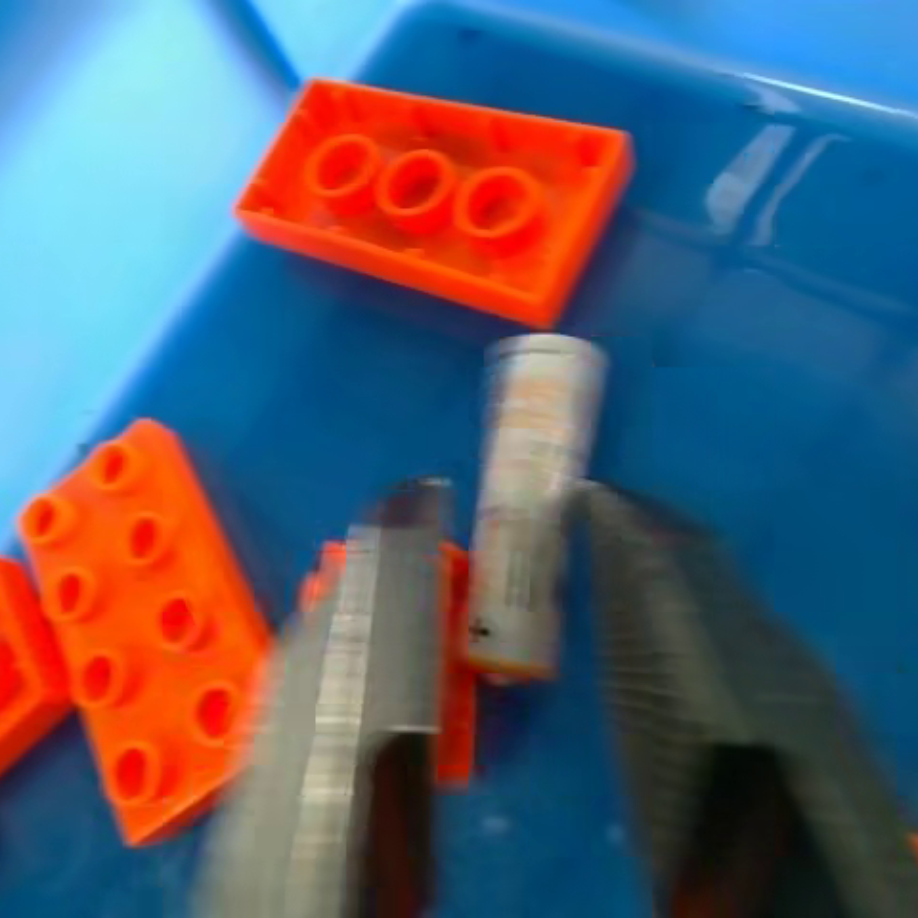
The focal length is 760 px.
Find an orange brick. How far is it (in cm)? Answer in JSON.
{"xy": [150, 607], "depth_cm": 11.6}
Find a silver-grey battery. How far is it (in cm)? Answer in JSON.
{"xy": [546, 377], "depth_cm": 10.5}
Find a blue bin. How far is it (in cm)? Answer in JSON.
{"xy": [0, 176], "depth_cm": 11.5}
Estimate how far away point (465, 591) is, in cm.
9.9
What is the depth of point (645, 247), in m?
0.12
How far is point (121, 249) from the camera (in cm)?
13.4
